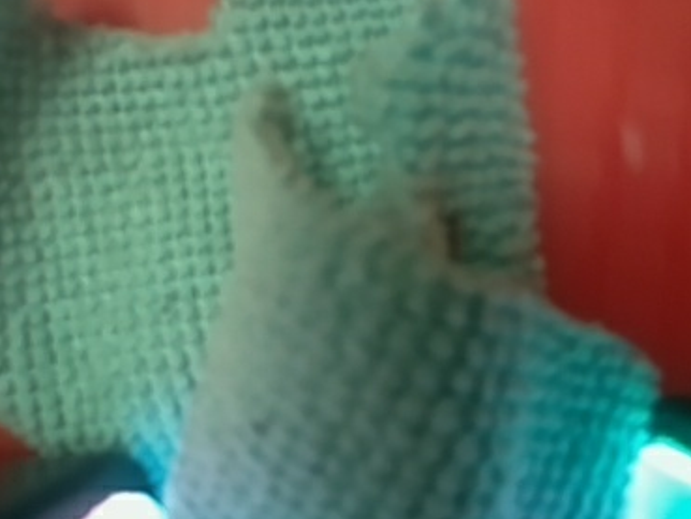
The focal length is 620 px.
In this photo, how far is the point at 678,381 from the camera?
6.7cm

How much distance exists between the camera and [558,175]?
0.068 m

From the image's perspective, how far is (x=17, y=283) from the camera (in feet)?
0.212

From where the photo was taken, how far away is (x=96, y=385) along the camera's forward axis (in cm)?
6.4

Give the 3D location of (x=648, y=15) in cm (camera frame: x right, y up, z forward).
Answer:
(3.5, 2.9, 6.9)

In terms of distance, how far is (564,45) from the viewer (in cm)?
6.9

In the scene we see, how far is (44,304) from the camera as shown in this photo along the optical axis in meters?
0.064

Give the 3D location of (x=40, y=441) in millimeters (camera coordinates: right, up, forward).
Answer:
(-31, -18, 64)

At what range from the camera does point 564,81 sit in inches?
2.70

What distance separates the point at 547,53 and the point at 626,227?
0.022m

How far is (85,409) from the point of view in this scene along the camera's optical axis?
0.210 feet

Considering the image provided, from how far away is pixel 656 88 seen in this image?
6.9 cm

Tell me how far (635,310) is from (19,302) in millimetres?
66

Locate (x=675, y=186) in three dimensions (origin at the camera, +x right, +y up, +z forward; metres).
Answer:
(0.038, 0.009, 0.069)
